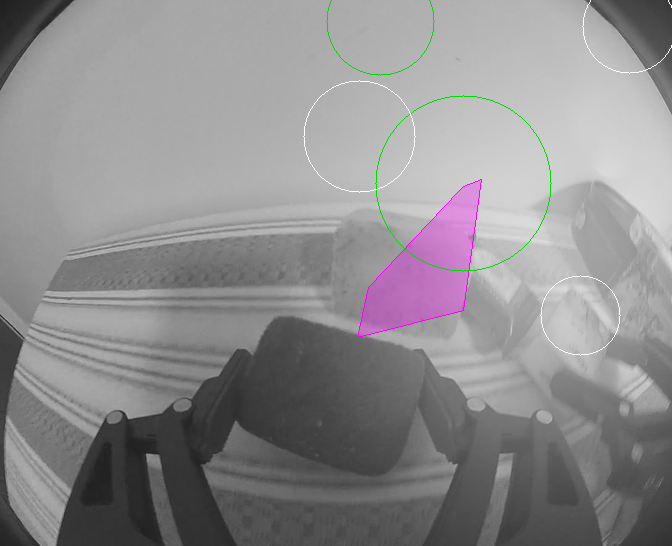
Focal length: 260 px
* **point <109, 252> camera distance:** 21.1 centimeters
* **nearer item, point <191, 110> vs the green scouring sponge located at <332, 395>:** the green scouring sponge located at <332, 395>
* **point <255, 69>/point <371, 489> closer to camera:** point <371, 489>
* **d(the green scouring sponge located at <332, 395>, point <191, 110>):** 22.6 centimeters
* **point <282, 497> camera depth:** 9.0 centimeters
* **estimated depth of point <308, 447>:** 7.9 centimeters
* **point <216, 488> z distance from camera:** 9.0 centimeters
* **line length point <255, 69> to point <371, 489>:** 27.0 centimeters
